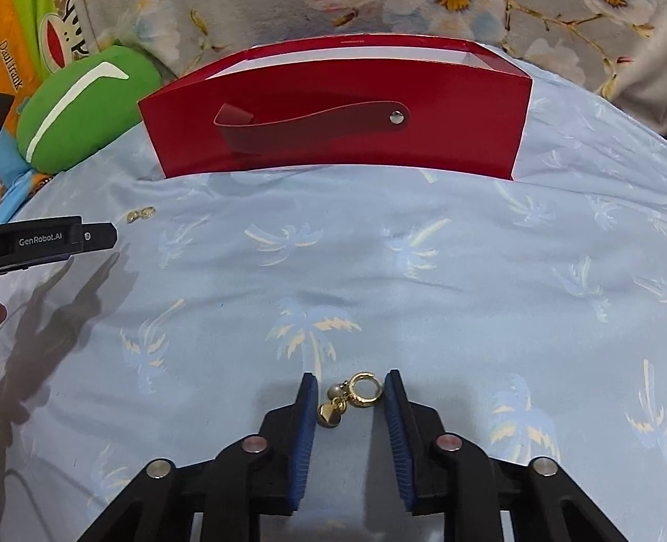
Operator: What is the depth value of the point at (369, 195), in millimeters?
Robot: 215 millimeters.
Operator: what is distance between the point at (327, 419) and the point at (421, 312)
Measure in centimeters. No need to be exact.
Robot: 7 centimeters.
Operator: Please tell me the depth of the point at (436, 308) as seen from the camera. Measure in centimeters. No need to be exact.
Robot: 15 centimeters.
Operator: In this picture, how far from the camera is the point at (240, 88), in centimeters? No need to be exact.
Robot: 21 centimeters.
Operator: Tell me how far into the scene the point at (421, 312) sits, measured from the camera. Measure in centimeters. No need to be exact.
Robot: 15 centimeters.
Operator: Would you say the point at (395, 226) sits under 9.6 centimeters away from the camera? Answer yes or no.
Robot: No.
